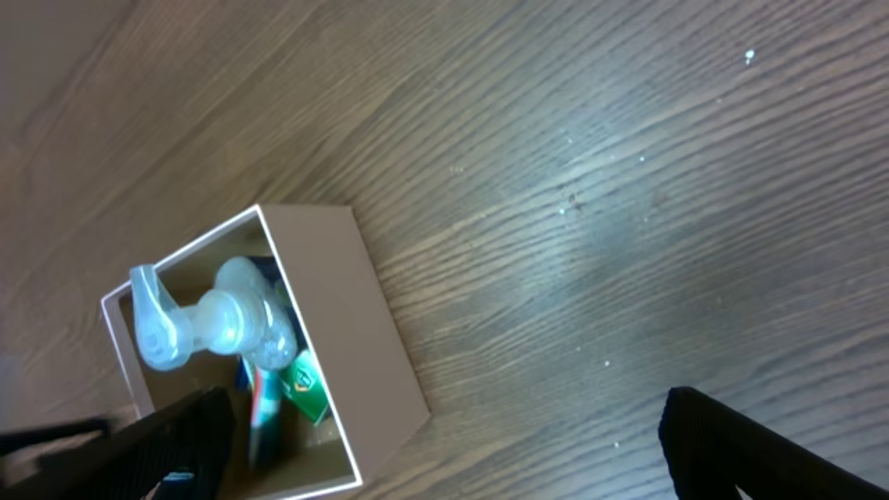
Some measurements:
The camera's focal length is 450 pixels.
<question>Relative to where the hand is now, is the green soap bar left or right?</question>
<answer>left</answer>
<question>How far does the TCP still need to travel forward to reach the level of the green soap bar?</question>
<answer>8.7 inches</answer>
